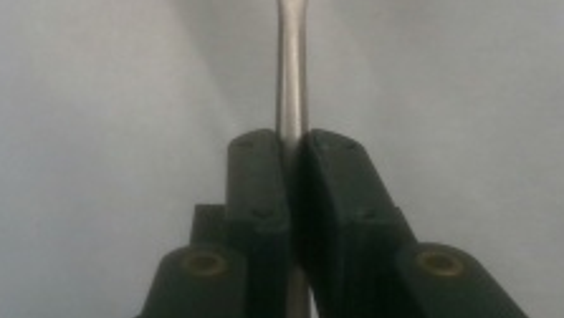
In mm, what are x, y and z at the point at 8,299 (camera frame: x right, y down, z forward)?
(-69, 35, 135)

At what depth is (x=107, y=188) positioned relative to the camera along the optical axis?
0.139 meters

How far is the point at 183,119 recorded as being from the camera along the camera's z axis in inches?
5.59

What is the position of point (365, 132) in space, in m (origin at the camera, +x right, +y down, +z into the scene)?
(0.022, -0.007, 0.147)

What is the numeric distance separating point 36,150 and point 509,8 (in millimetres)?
132

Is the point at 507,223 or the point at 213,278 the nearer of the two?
the point at 213,278

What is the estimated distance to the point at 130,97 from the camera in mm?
141

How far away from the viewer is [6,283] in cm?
13.5

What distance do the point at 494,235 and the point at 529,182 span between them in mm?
17

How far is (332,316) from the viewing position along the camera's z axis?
0.076 meters

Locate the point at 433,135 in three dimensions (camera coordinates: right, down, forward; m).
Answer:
(0.040, -0.007, 0.149)

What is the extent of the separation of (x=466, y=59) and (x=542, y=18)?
25 millimetres

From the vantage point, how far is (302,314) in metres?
0.086

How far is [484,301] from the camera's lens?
6.4 cm

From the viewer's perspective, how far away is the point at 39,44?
13.9cm

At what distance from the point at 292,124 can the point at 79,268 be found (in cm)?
7.9

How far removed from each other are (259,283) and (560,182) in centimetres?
11.0

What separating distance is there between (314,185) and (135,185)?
2.70 inches

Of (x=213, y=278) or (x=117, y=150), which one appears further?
(x=117, y=150)

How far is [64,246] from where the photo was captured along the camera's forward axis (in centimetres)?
13.7

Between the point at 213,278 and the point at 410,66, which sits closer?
the point at 213,278
